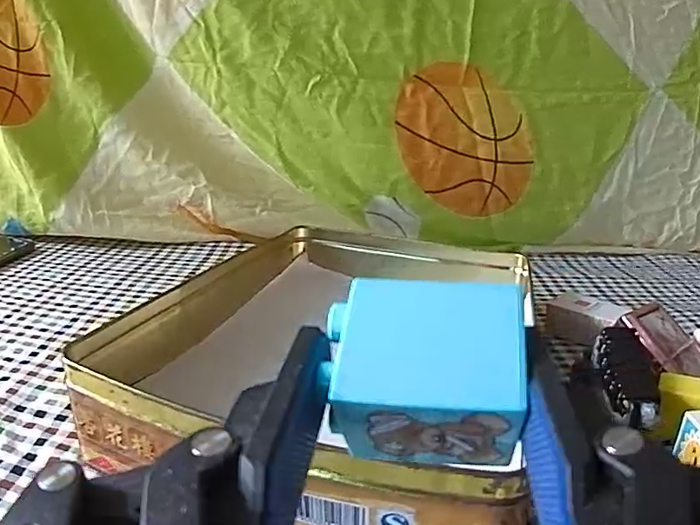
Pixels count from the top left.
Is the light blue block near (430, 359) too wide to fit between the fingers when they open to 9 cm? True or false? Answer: false
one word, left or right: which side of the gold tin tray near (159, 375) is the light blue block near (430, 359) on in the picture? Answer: right
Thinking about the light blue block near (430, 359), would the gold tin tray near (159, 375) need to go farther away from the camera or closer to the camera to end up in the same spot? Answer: closer
